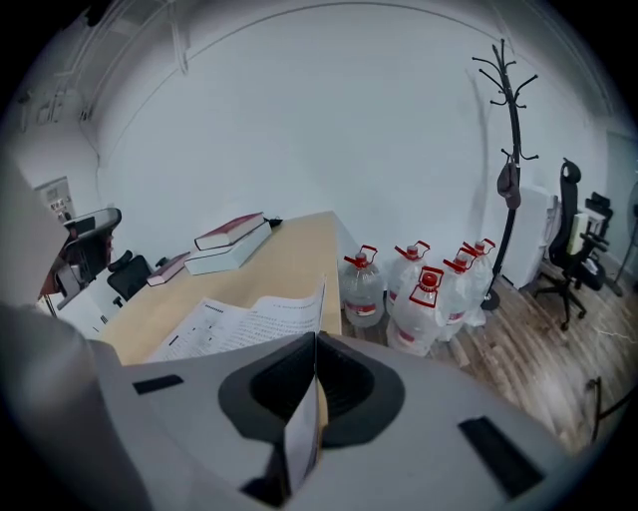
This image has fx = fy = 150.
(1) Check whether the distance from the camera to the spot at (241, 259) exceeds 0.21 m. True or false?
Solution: True
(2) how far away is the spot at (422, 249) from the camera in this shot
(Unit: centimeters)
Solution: 75.3 cm
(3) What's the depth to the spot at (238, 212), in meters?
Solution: 0.859 m
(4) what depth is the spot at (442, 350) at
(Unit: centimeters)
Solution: 65.7 cm
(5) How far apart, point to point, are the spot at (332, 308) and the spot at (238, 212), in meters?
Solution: 0.901 m
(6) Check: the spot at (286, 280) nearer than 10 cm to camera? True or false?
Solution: False
